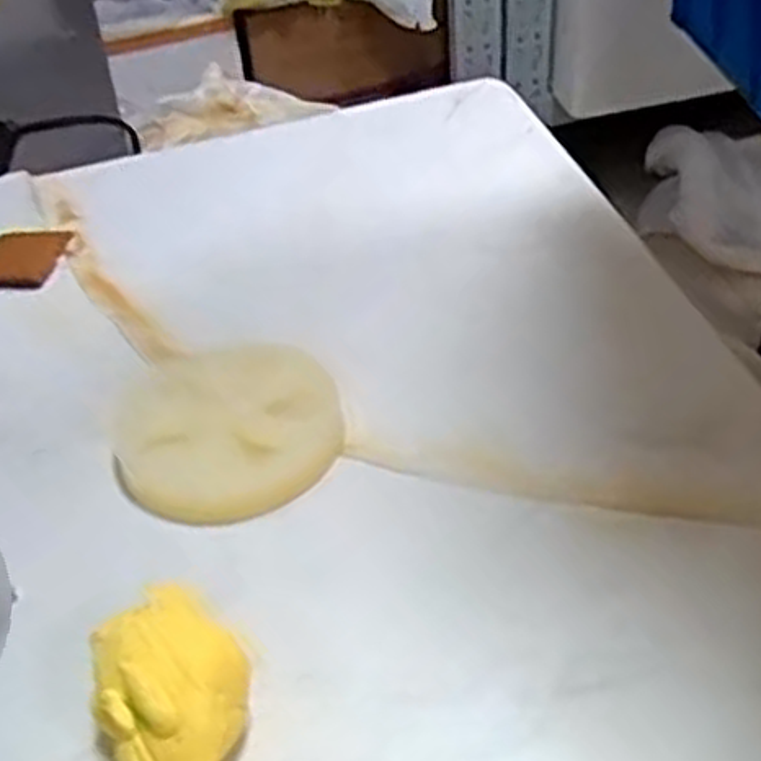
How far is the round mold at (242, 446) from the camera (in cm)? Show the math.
Edges: (111, 435), (345, 435)
Actual span ≈ 8.2 cm
Apparent span = 345 - 111 = 234 px
Focal length ≈ 1070 px
Depth = focal length · actual span / apparent span = 1070 · 8.2 / 234 = 37.5 cm
